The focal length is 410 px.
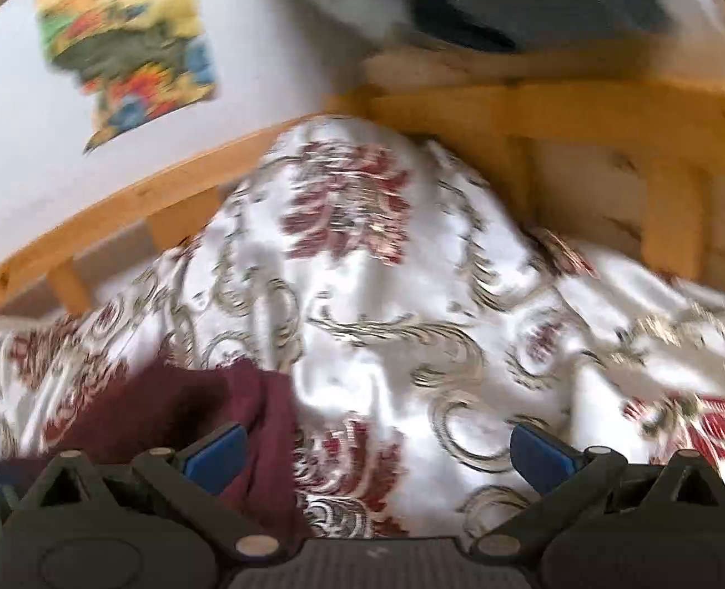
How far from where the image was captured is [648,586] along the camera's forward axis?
0.04 m

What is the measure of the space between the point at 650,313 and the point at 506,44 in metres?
0.21

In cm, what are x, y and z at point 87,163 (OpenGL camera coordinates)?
(-44.9, 22.3, -54.0)

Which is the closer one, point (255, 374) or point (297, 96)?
point (255, 374)

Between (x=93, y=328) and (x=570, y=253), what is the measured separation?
0.58 meters

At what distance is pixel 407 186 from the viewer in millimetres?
432

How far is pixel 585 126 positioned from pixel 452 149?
0.620ft

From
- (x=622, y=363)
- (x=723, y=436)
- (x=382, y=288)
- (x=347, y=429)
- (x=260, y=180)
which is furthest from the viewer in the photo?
(x=260, y=180)

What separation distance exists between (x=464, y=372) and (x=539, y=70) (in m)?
0.25

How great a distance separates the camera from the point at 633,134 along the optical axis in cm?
23.1

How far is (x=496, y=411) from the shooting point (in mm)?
205

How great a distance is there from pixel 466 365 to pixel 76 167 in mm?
656

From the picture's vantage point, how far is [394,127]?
1.780ft

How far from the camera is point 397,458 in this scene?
215 millimetres

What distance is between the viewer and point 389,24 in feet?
1.16

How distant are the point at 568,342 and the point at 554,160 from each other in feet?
0.73

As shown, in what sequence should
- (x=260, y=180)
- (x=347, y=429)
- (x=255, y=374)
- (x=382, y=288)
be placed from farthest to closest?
(x=260, y=180) > (x=382, y=288) > (x=255, y=374) > (x=347, y=429)

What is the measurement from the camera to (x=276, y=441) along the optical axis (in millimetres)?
260

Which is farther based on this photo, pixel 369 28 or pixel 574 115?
pixel 369 28

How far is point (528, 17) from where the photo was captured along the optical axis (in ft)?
0.66

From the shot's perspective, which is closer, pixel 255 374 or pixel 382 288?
pixel 255 374

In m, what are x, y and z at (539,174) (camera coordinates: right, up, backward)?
(0.169, 0.119, -0.361)

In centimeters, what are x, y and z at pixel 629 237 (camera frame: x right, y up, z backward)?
(22.2, 5.3, -29.2)
